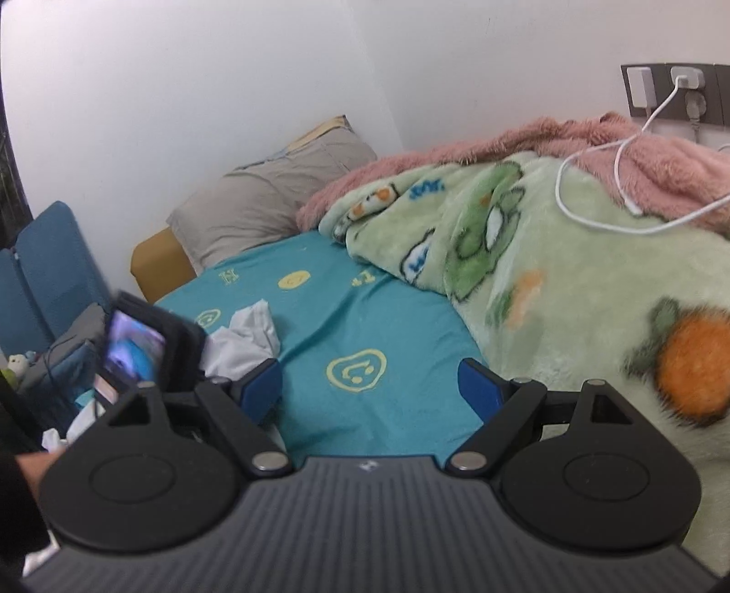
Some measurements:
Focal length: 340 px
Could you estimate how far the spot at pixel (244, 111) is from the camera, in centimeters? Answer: The spot at pixel (244, 111) sits about 102.0 centimeters away.
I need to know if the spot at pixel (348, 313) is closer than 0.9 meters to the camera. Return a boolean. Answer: true
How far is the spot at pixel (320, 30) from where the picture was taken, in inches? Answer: It's roughly 38.9 inches from the lens.
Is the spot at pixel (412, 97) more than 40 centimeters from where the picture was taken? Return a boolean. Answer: true
